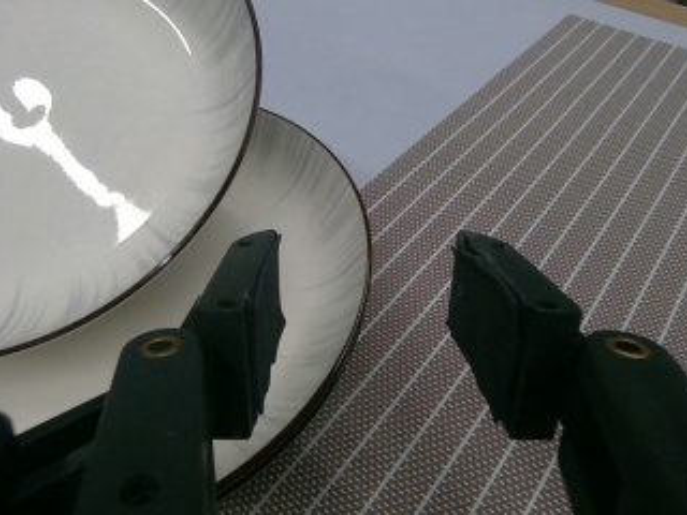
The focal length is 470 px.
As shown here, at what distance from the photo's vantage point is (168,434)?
0.054m

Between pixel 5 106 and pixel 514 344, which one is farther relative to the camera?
pixel 5 106

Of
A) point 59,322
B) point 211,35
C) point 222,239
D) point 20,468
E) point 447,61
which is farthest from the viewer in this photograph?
point 447,61

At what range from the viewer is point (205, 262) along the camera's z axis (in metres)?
0.193

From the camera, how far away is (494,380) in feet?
0.272

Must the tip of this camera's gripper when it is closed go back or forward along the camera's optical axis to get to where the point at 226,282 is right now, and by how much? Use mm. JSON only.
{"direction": "back", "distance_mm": 31}

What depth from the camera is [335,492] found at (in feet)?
0.475

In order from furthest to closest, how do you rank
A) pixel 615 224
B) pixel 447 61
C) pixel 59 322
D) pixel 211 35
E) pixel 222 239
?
pixel 447 61, pixel 615 224, pixel 222 239, pixel 211 35, pixel 59 322

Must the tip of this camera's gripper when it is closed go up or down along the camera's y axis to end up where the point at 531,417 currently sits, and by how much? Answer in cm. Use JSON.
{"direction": "down", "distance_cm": 2.0}

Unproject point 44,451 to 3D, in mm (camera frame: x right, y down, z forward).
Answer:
(-41, 27, 62)

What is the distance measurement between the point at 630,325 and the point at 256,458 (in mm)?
153

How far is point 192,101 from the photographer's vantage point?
0.542ft

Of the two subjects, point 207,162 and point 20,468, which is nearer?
point 20,468

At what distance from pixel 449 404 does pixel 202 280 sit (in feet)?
0.348

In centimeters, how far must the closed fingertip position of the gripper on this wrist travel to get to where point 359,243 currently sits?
4.5

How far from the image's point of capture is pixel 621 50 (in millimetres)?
322

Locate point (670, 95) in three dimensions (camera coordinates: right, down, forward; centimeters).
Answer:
(19.8, -9.9, 28.7)

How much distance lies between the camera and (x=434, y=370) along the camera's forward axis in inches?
6.75

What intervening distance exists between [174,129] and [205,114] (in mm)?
13

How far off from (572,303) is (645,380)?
16mm

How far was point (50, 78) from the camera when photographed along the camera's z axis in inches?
6.58

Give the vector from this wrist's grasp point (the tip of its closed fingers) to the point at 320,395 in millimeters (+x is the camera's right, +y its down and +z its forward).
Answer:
(-12, 30, 11)

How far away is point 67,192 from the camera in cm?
16.1

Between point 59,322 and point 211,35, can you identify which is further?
point 211,35

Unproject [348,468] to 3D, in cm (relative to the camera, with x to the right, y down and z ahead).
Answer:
(0.2, 6.8, 14.9)

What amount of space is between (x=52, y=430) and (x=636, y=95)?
33.5 centimetres
